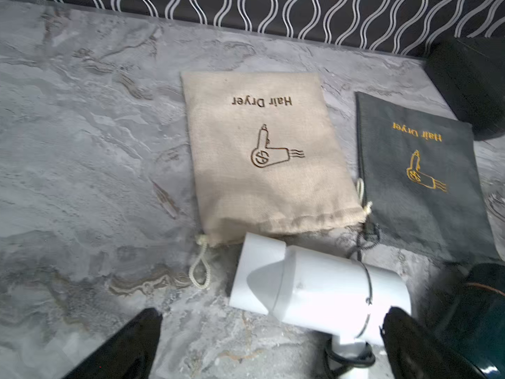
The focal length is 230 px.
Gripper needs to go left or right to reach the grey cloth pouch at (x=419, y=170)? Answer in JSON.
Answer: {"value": "right"}
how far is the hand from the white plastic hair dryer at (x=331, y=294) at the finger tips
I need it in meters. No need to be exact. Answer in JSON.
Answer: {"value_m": 0.12}
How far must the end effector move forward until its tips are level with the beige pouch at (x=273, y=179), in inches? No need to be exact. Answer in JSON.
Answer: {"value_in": 8}
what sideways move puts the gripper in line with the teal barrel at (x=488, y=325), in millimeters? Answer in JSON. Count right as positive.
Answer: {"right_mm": 207}
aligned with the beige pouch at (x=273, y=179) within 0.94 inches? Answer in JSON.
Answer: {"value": false}
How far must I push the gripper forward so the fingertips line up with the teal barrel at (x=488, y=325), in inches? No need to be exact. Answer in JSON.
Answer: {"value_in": 3}
